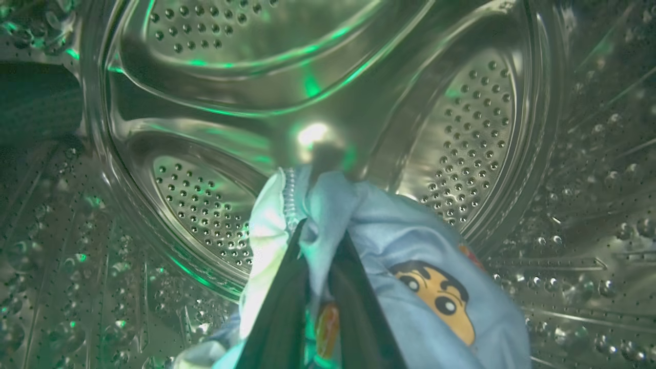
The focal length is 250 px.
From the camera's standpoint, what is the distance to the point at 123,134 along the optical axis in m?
0.223

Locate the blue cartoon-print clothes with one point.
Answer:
(394,230)

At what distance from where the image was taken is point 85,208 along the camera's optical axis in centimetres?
22.5

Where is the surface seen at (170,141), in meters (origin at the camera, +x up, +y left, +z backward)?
(0.037, 0.147, -0.235)

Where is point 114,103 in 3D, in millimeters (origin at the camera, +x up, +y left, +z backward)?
(67, 184, -212)

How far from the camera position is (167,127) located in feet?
0.754

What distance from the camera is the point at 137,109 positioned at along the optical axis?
219 millimetres

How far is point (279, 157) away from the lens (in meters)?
0.258

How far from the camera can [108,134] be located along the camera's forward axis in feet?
0.723

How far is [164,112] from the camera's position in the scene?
0.225m

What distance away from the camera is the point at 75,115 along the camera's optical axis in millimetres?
202
